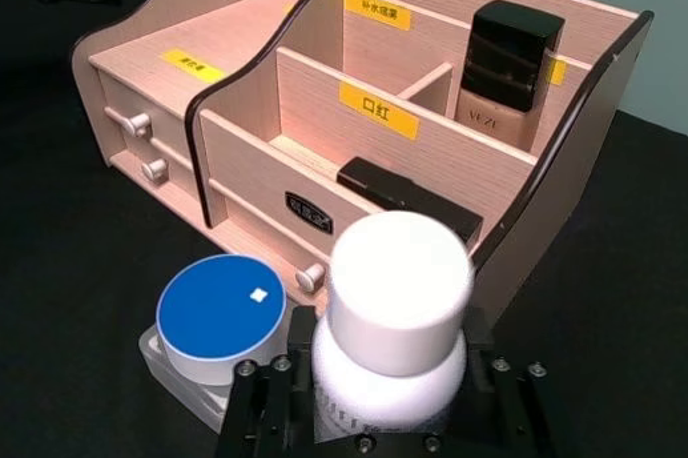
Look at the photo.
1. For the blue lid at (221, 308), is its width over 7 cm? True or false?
false
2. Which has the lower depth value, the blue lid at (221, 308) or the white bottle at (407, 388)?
white bottle
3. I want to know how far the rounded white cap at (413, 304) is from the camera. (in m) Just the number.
0.115
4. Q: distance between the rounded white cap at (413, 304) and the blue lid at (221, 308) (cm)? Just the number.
12.9
